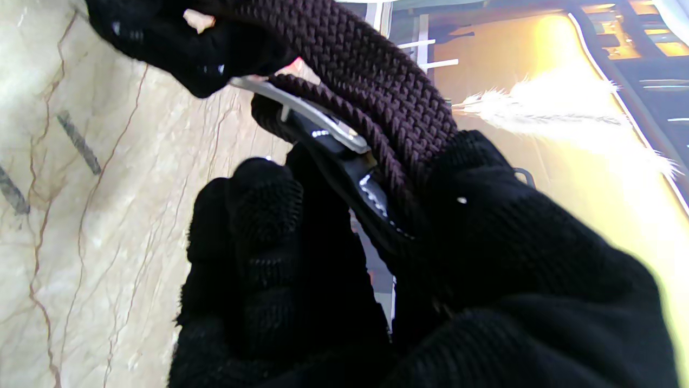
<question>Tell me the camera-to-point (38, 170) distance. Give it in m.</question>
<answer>Roughly 0.196 meters.</answer>
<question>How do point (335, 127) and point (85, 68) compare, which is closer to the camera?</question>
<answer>Point (335, 127).</answer>
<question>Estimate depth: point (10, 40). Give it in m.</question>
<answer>Roughly 0.176 meters.</answer>
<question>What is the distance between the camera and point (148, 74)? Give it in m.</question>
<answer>Roughly 0.278 meters.</answer>
